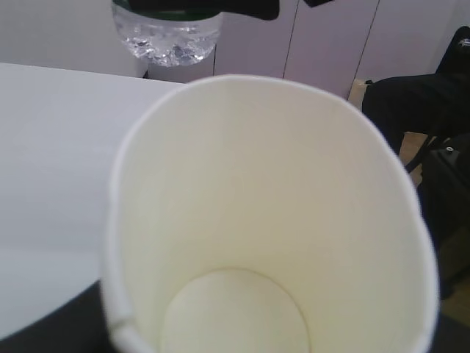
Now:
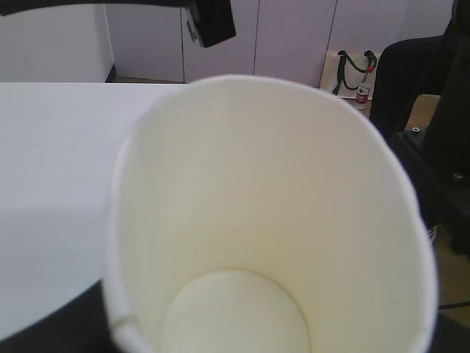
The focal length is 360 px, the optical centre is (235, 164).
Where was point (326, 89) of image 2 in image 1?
hidden
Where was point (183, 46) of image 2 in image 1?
[216, 60]
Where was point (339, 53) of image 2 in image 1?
[366, 82]
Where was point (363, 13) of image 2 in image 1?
[393, 46]
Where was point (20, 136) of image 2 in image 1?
[83, 118]
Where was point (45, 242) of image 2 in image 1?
[106, 208]
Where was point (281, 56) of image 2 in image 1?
[309, 79]
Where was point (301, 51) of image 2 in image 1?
[329, 77]
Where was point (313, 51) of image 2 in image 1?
[340, 78]
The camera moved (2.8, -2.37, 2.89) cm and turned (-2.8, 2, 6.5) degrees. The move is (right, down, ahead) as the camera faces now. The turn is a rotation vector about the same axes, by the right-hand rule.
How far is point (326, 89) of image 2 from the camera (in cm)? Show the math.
In image 1: hidden, so can't triangulate
Estimated depth ~ 195.1 cm
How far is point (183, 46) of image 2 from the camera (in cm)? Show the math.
In image 1: (216, 60)
Lens distortion: small
Without the rotation = (216, 60) rotated by (2.8, -2, -6.5) degrees = (190, 44)
Shift in x = 190 - 183 = 7 px, too small to triangulate
Estimated depth ~ 176.8 cm
